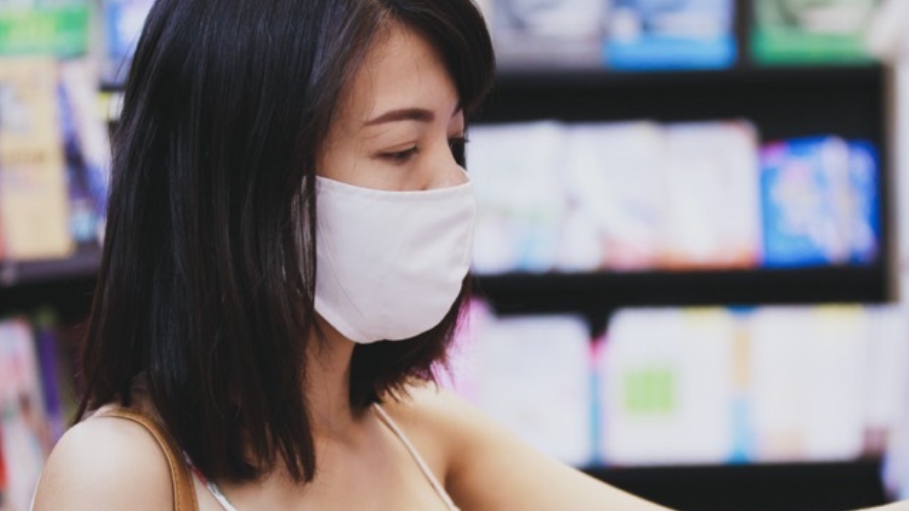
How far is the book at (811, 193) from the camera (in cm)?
323.2
